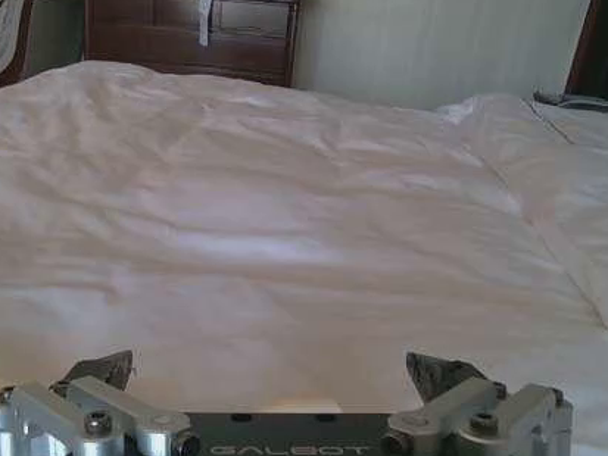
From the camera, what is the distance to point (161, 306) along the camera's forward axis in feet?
1.583

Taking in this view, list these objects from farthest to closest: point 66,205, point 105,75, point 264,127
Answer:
point 105,75, point 264,127, point 66,205

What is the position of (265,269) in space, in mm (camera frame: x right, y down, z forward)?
(-39, 42, 574)

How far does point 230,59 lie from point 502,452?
10.255ft

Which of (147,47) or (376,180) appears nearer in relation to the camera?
(376,180)

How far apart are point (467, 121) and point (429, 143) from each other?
38.2 cm

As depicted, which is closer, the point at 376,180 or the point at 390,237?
the point at 390,237

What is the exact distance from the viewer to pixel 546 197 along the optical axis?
801mm

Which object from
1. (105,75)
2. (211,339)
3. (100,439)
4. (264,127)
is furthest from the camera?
(105,75)

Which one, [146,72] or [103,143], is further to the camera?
[146,72]

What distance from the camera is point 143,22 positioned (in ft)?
9.936

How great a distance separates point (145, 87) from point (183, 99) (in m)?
0.179

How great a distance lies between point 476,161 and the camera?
1082 millimetres

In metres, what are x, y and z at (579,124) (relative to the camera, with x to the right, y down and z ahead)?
(0.575, -0.219, 1.273)

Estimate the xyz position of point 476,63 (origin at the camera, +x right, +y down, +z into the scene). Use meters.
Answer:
(0.998, -0.961, 3.487)

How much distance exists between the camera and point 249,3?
117.10 inches

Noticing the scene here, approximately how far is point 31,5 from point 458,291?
2.904 m

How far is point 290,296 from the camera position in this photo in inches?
20.68

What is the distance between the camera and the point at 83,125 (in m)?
0.979

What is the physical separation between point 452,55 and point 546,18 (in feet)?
1.740

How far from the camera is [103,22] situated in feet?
9.964

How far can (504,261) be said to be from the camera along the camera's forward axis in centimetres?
64.4

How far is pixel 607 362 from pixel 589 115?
1.132 meters
